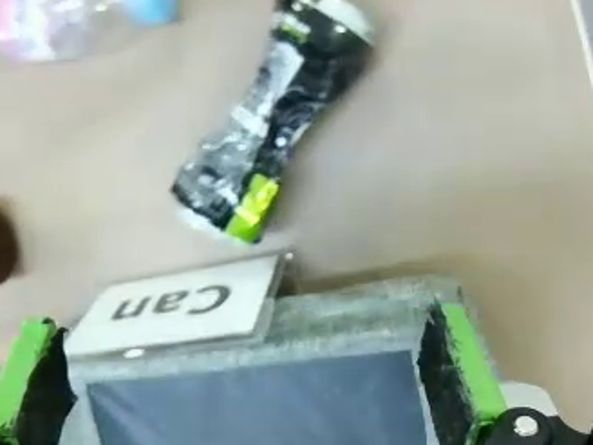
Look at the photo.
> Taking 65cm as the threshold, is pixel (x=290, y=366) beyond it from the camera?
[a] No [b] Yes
a
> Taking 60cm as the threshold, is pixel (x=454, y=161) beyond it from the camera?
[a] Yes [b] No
b
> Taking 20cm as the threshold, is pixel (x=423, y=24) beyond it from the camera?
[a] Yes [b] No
a
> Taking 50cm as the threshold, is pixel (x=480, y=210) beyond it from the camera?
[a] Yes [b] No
b
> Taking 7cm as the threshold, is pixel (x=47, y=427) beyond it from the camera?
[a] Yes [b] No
a
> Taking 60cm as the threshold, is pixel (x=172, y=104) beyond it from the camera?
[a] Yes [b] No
b
